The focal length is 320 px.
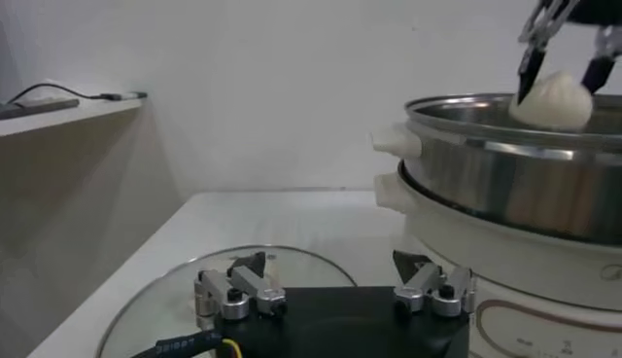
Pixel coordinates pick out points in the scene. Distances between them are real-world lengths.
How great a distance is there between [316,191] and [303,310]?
55.4 cm

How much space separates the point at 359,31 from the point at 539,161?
0.480 meters

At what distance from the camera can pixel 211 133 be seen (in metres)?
0.694

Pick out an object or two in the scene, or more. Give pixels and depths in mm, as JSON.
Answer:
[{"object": "held baozi", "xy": [551, 101], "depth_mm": 338}]

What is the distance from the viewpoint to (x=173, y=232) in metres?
0.555

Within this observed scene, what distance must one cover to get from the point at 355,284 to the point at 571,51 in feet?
1.971

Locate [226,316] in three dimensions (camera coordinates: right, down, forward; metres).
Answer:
(-0.041, 0.064, 0.150)

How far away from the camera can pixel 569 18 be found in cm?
32.7

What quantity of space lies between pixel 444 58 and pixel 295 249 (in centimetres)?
45.8

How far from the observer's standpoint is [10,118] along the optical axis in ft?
1.363

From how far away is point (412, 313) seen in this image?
5.95 inches

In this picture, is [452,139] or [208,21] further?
[208,21]

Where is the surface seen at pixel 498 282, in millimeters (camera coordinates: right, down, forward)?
(154, 84, 264)

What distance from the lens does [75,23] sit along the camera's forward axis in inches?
24.87

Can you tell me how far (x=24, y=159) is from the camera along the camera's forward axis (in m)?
0.730

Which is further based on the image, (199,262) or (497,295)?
(199,262)

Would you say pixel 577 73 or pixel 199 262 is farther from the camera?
pixel 577 73

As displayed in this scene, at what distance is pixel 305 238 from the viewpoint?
0.523 metres
